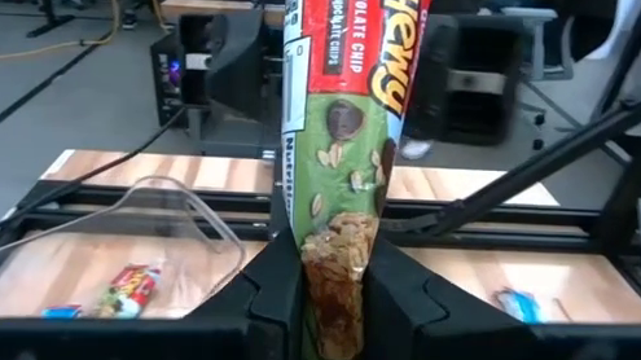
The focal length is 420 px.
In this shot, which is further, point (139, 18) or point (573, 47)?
point (139, 18)

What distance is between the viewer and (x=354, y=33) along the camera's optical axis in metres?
0.082

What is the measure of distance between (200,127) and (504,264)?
154.1cm

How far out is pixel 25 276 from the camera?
0.429 metres

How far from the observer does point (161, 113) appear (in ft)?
7.098

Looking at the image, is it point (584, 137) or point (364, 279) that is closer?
point (364, 279)

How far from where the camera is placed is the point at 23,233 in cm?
48.0

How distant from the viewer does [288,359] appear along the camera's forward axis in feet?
0.209

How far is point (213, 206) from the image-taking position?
53.7cm

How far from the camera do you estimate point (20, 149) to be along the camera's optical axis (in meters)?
2.070

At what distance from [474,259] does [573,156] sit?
157mm

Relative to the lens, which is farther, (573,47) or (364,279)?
(573,47)

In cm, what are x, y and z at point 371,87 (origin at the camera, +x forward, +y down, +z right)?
(8.2, -1.8, 1.0)

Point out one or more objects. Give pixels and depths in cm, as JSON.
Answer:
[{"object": "wrapped bar", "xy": [130, 288], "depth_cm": 41.1}, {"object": "green-and-red Chewy granola bar", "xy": [352, 100], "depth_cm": 8.1}]

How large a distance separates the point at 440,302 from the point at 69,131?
2636mm

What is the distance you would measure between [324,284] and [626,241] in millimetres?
578

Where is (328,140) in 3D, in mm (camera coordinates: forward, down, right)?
(82, -8, 1)

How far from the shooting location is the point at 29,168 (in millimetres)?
1941
